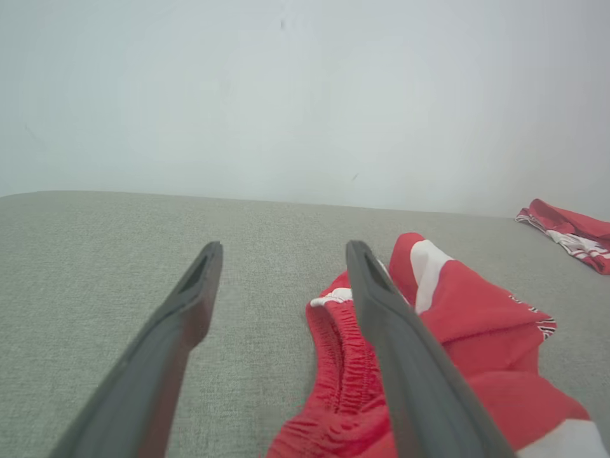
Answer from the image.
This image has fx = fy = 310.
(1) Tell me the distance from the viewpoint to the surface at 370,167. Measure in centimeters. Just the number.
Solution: 64.9
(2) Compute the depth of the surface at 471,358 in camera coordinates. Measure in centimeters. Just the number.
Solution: 19.8
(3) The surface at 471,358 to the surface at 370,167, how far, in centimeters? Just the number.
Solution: 49.7
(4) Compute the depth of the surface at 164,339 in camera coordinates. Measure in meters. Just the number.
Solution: 0.068
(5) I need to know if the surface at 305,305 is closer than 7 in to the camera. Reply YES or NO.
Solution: NO
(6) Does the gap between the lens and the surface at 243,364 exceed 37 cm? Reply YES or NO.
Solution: NO
